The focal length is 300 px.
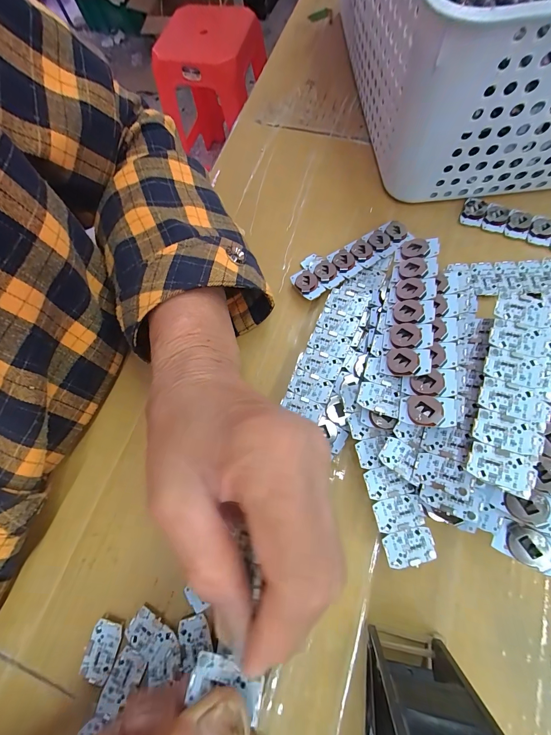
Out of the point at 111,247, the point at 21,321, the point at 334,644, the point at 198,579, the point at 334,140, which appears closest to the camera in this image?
the point at 198,579

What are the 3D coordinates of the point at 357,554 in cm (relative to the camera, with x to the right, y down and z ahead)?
(5.1, 11.7, 18.9)

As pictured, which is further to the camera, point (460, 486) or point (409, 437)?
point (409, 437)

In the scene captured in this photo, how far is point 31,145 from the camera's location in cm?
16.6

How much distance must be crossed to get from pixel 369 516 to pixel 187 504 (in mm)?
130

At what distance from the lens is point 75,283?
0.179 metres

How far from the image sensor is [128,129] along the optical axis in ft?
0.708

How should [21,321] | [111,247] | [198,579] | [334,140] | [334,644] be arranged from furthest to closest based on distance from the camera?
[334,140] > [111,247] > [334,644] > [21,321] > [198,579]

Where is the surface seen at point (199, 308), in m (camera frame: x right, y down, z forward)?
(-0.044, -0.033, 0.172)

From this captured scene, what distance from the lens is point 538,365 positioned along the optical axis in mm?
166

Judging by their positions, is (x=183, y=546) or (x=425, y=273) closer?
(x=183, y=546)

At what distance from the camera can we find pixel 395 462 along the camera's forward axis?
0.597 feet

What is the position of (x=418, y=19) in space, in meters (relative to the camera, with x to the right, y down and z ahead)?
(0.083, -0.202, 0.175)

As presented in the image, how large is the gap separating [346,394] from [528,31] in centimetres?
21.7

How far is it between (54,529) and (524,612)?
0.298 metres

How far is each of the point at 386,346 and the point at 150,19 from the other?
6.187 feet

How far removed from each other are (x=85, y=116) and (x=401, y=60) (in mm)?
206

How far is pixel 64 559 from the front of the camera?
0.202 meters

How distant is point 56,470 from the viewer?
217mm

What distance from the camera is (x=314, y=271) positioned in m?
0.242

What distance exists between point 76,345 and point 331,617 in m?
0.228

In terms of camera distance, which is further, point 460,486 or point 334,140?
point 334,140

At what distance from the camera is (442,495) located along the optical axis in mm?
171
